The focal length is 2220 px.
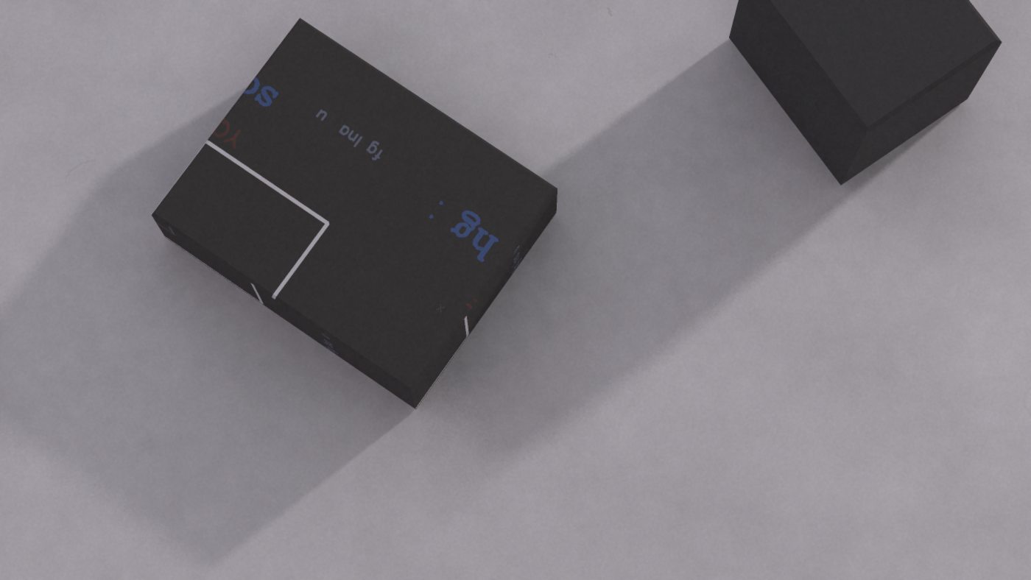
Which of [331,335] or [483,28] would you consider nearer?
[331,335]

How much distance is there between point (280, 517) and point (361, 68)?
0.128 m

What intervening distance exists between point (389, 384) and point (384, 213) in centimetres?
4.7

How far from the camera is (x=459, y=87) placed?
64.7 cm

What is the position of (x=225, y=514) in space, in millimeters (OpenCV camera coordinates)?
(-81, 63, 618)

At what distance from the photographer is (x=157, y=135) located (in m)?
0.644

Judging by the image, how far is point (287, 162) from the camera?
2.015 feet

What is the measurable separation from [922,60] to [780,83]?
50 mm

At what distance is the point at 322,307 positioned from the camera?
605 mm

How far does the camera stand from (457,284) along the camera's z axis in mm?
606

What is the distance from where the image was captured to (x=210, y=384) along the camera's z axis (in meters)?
0.627

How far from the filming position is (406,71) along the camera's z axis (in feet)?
2.127

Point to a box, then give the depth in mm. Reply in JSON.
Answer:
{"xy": [357, 212], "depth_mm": 611}

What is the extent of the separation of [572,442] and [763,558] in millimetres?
62

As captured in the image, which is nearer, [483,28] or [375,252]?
[375,252]

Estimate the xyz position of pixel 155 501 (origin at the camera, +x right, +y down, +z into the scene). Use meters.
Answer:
(-0.101, 0.059, 0.619)

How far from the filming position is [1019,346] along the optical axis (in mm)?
628
